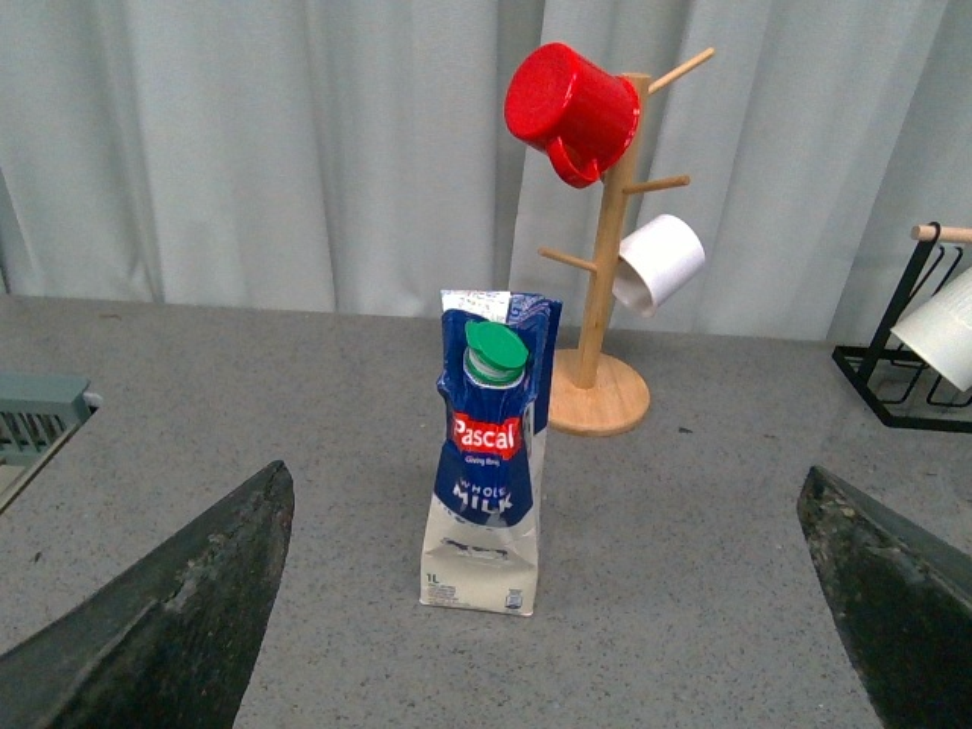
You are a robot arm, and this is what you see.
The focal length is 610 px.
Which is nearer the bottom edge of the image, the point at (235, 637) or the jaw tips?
the point at (235, 637)
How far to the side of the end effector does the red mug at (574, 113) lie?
right: 4.8 cm
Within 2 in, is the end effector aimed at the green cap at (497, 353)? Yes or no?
no
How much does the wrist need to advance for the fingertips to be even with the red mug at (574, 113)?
34.2 cm
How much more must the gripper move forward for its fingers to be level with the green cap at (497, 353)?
18.3 cm
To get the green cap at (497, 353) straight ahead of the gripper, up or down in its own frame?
down
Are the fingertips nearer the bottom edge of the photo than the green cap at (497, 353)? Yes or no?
yes
